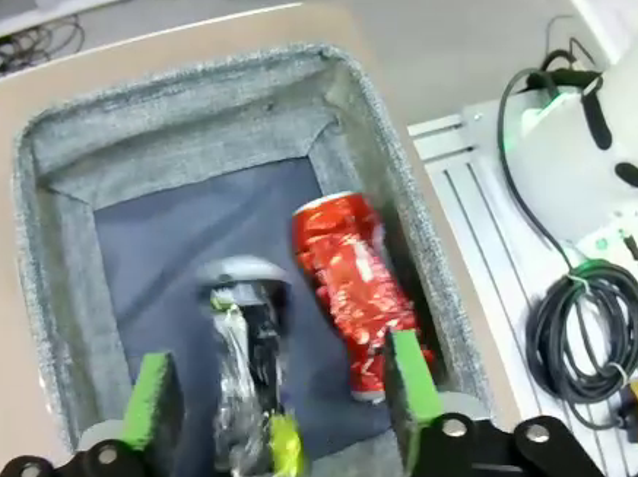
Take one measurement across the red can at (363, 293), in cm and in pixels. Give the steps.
Actual size ≈ 4.8 cm
Opposite edges: (323, 309), (396, 281)
Size in the image = √((396 - 323)² + (309 - 281)²) = 78 px
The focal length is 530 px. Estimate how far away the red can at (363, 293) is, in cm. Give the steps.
Distance from the camera = focal length · actual size / size in the image = 530 · 4.8 / 78 = 32.6 cm
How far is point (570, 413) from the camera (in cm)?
46.1
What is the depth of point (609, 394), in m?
0.448
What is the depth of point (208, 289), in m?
0.346
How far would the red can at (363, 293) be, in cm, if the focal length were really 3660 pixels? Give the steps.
Distance from the camera = focal length · actual size / size in the image = 3660 · 4.8 / 78 = 225.2 cm
